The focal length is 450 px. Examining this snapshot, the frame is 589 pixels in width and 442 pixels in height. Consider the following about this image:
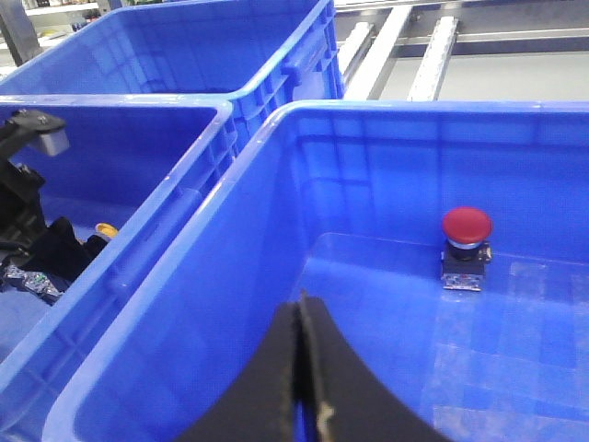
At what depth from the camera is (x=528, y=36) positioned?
2.980 ft

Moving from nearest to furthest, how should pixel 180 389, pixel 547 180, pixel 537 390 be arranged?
pixel 180 389 < pixel 537 390 < pixel 547 180

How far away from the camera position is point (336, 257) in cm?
48.2

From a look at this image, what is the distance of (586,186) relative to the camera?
1.184 feet

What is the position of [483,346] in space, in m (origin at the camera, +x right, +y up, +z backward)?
(0.160, -0.113, -0.380)

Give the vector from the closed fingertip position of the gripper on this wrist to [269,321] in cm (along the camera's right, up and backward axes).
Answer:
(-2.4, -7.1, -30.3)

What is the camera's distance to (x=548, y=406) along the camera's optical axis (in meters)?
0.337

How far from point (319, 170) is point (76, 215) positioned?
0.360 meters

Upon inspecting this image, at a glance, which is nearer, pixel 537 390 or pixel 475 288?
pixel 537 390

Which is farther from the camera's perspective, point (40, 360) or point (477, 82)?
point (477, 82)

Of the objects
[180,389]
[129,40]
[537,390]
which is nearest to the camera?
[180,389]

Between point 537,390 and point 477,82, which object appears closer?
point 537,390

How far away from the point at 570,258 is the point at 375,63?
0.499 m

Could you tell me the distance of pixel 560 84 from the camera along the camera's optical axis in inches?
30.81

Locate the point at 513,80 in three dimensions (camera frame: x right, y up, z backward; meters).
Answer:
(0.400, 0.234, -0.825)

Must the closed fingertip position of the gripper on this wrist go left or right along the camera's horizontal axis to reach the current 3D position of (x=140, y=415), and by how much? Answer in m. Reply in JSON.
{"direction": "left", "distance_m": 0.092}

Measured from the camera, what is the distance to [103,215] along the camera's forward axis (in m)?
0.603

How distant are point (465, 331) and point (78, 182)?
0.507m

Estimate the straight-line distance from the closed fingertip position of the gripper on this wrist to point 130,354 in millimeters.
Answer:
177

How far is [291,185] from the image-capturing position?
43.7 cm

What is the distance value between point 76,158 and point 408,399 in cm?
47.4

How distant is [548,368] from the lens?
35.6 cm

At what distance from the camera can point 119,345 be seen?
25.1 cm

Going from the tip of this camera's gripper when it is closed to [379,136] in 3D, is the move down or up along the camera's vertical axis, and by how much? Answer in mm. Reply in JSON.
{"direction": "up", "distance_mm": 97}

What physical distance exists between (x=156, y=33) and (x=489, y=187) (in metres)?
0.635

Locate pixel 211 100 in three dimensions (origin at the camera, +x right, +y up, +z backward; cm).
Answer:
(-8.0, 10.9, -45.2)

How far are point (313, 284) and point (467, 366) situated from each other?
15.9cm
